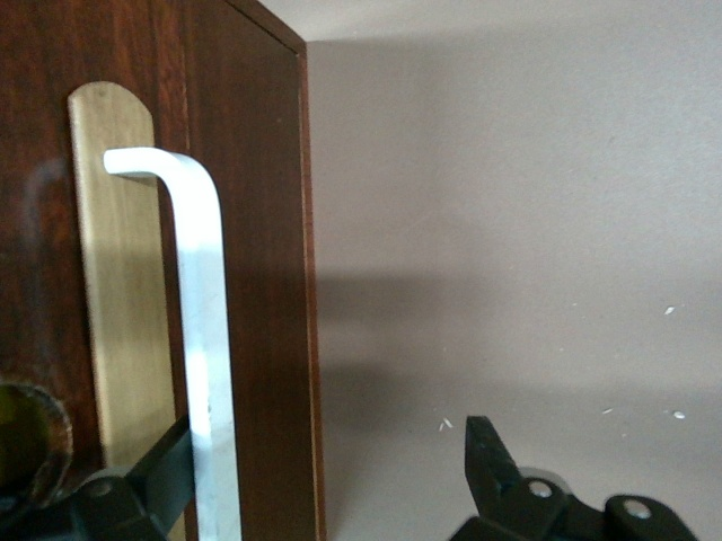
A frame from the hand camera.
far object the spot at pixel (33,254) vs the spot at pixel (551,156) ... The spot at pixel (551,156)
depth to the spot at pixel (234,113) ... 20.5 centimeters
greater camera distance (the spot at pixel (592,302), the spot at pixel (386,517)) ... The spot at pixel (386,517)
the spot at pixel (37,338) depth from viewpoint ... 11.6 centimeters
